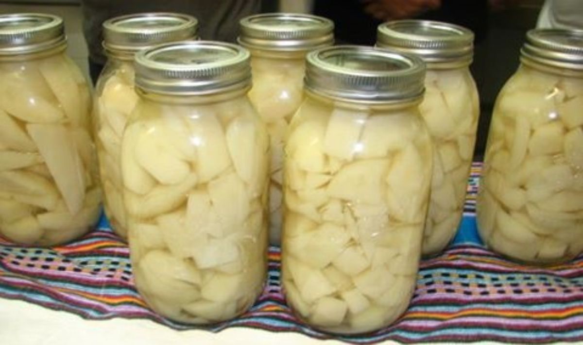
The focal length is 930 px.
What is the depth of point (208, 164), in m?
0.572
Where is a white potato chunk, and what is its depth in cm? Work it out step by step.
Position in the image: (61, 161)
Edges: (43, 124), (81, 206)
Size in the image = sqrt((81 - 43)^2 + (206 - 124)^2) = 90 px
Actual size: about 6.6 cm
Distance from the camera = focal length * actual size / size in the image = 930 * 6.6 / 90 = 68.2 cm
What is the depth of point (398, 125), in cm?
57.7
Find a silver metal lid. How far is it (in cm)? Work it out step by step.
Position in the image: (364, 73)
Edges: (306, 70), (423, 78)
Size in the image = sqrt((423 - 306)^2 + (78 - 70)^2) = 117 px
Actual size: about 7.2 cm
Distance from the camera = focal length * actual size / size in the image = 930 * 7.2 / 117 = 57.2 cm
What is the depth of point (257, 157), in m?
0.596
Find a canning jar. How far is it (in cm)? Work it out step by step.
Position in the image: (356, 188)
Edges: (344, 333), (365, 48)
Size in the image = sqrt((365 - 344)^2 + (333 - 48)^2) = 286 px
Actual size: about 17.9 cm
Distance from the camera = focal length * actual size / size in the image = 930 * 17.9 / 286 = 58.2 cm
